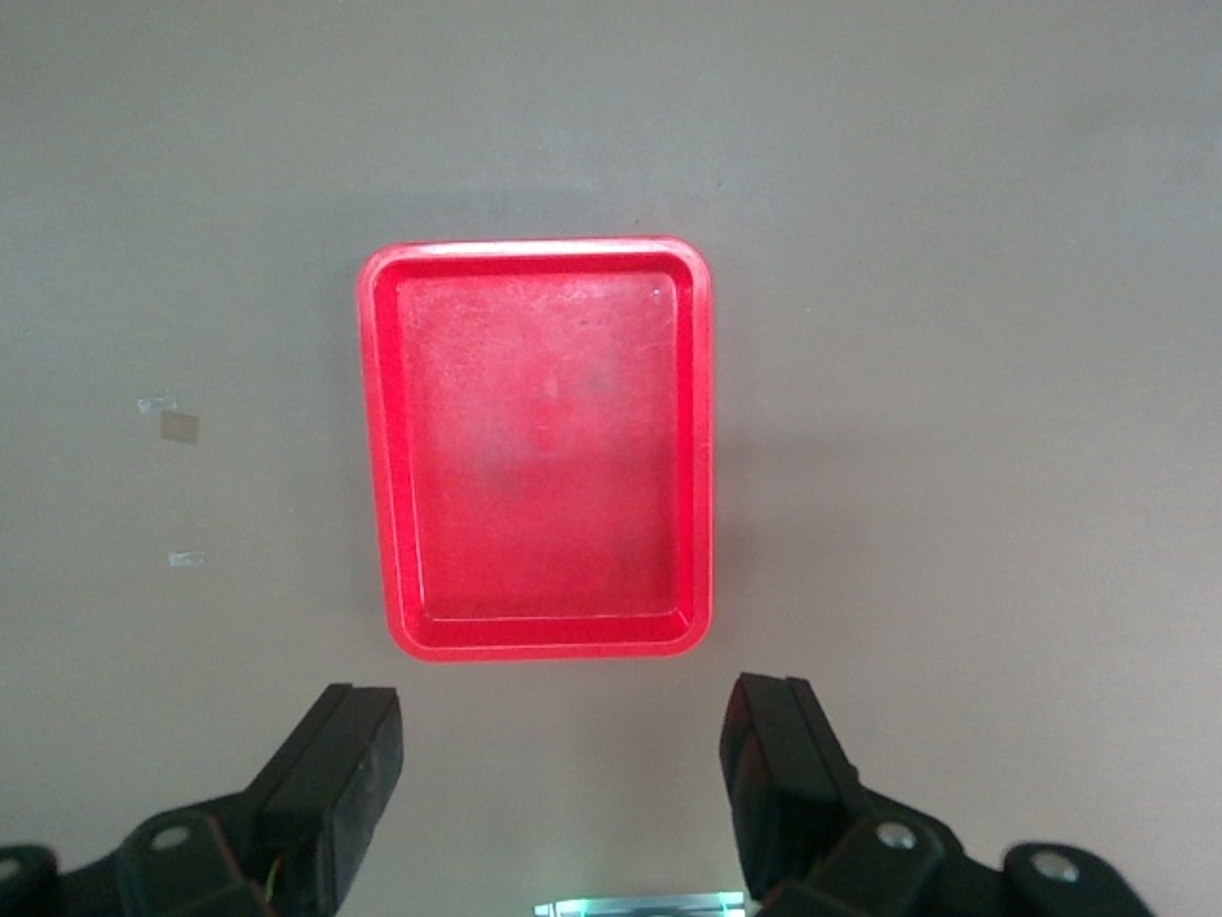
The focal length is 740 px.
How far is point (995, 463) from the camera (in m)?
0.604
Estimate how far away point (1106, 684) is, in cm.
64.6
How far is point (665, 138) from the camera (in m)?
0.552
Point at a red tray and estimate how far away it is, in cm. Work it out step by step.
Position in the image: (541, 409)
Endpoints: (531, 242), (541, 656)
Span in the image = sqrt((541 - 531)^2 + (656 - 242)^2) = 414 px
True span ≈ 32.8 cm
Distance = focal length * true span / span in the image = 740 * 32.8 / 414 = 58.6 cm
